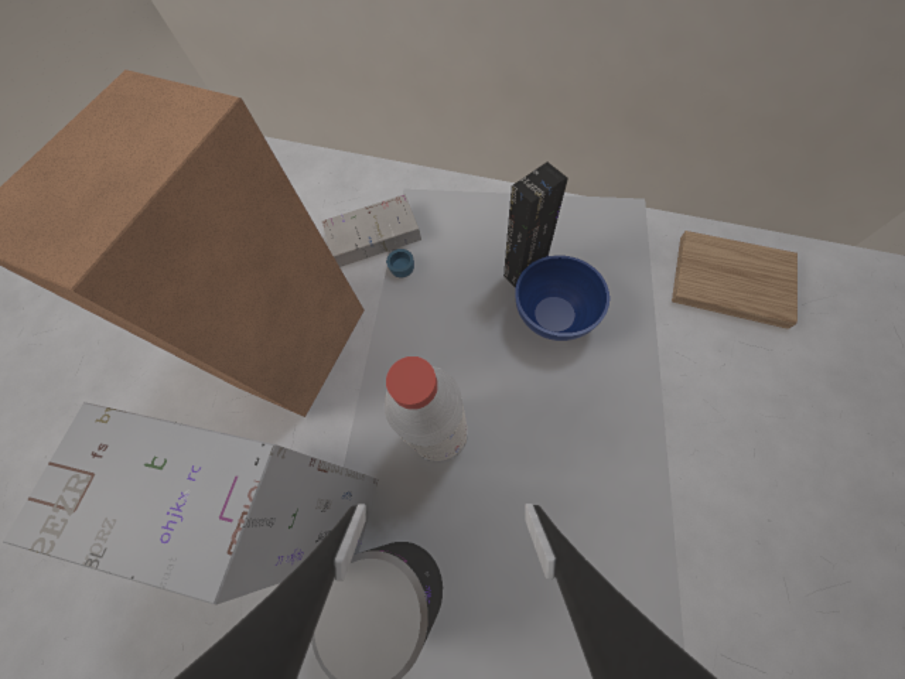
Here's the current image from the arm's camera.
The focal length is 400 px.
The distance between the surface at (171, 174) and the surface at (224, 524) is 173 millimetres.
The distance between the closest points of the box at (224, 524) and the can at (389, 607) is 10 millimetres.
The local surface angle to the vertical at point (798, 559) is 90 degrees.
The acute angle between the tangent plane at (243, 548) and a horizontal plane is 89 degrees.
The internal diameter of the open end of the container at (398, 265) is 24 millimetres.
